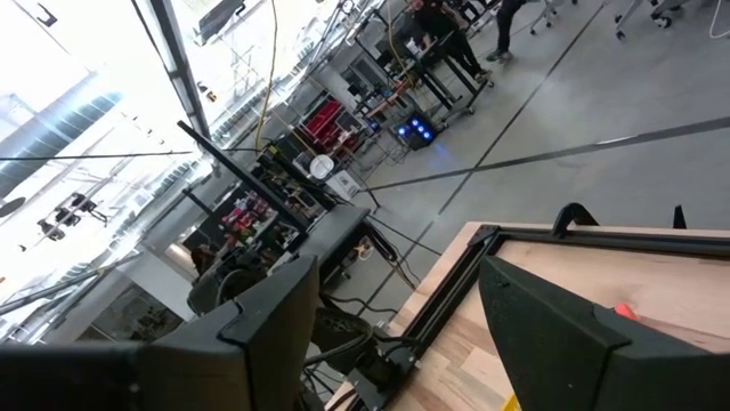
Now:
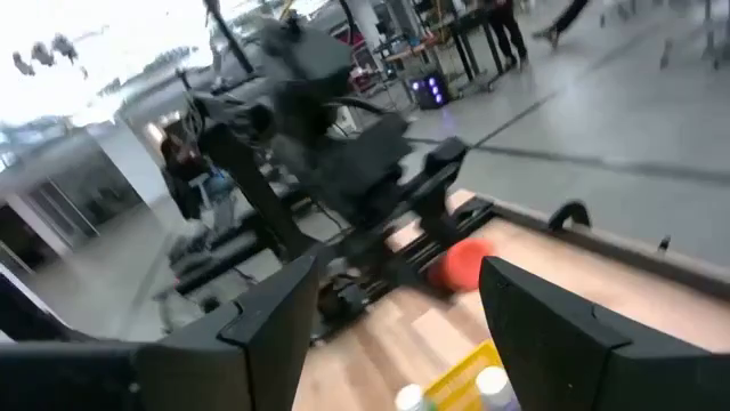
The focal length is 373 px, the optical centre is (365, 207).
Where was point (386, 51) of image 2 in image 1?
[365, 109]
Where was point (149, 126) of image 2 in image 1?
[171, 246]
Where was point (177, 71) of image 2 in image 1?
[183, 190]
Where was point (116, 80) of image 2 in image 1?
[132, 213]
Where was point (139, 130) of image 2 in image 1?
[162, 253]
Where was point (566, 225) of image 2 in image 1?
[570, 228]
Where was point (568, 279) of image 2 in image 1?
[588, 280]
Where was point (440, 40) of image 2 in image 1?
[410, 84]
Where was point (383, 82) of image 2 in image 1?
[371, 137]
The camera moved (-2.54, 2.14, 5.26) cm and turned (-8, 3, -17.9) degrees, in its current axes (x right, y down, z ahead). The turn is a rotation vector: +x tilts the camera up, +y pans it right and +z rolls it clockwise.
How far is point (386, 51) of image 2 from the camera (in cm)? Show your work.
In image 1: (365, 109)
Lens distortion: small
Without the rotation = (365, 109) rotated by (8, -3, 17.9) degrees = (385, 54)
Disparity in y = 54 - 51 = 3 px, too small to triangulate
Depth: about 485.1 cm
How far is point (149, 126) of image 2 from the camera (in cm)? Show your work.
In image 1: (171, 246)
Lens distortion: small
Without the rotation = (171, 246) rotated by (8, -3, 17.9) degrees = (150, 128)
Disparity in y = 128 - 126 = 2 px, too small to triangulate
Depth: about 454.2 cm
